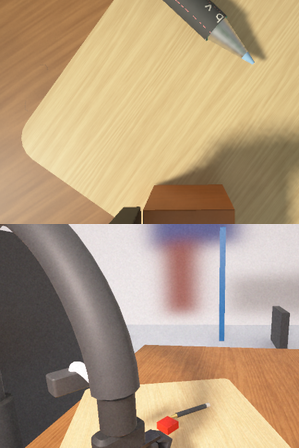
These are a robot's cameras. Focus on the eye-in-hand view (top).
Query: Is the spot at pixel x=234, y=51 or the spot at pixel x=75, y=164 the nearer one?
Result: the spot at pixel x=234, y=51
Query: depth of the spot at pixel x=63, y=135
Result: 17 cm
Query: How distant is the spot at pixel x=63, y=135 from the spot at pixel x=112, y=110?
Result: 3 cm
Query: Give me the depth of the spot at pixel x=112, y=110.
Result: 16 cm
